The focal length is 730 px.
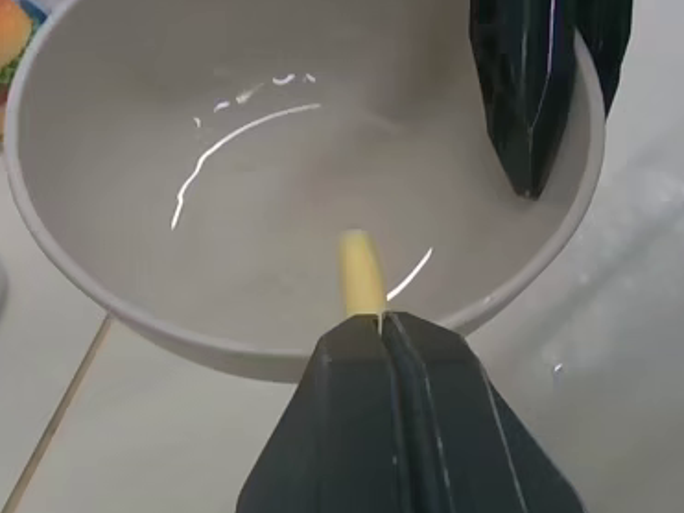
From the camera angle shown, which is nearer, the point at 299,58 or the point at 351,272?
the point at 351,272

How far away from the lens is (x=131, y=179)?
18.0cm

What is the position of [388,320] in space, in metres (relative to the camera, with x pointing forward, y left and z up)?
(0.087, -0.006, -0.008)

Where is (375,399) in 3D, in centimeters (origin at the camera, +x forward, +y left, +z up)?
(6.9, -0.3, -1.4)

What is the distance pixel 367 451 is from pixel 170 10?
149 millimetres

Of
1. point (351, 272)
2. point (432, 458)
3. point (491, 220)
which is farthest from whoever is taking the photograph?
point (491, 220)

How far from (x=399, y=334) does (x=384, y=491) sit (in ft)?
0.076

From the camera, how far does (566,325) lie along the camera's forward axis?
324 millimetres

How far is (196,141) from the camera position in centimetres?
19.4

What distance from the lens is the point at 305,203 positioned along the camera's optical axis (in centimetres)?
18.9

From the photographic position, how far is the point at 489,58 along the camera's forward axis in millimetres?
165

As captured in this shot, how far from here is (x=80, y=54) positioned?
164 mm

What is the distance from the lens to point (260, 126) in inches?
7.81

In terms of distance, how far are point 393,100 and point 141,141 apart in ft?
0.219

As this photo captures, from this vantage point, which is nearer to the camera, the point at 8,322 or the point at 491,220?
the point at 491,220

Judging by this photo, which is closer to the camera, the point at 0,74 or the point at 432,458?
the point at 432,458

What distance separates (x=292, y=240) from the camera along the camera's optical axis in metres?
0.184

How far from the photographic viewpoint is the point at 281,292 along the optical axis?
174 mm

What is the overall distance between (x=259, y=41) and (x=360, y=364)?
13.9 cm

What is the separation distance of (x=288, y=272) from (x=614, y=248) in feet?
0.718

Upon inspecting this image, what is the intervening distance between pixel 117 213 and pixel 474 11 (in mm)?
95

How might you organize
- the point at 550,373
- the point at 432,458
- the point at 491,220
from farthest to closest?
1. the point at 550,373
2. the point at 491,220
3. the point at 432,458

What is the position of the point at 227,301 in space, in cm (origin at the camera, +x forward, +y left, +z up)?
(17.1, 2.7, -1.1)
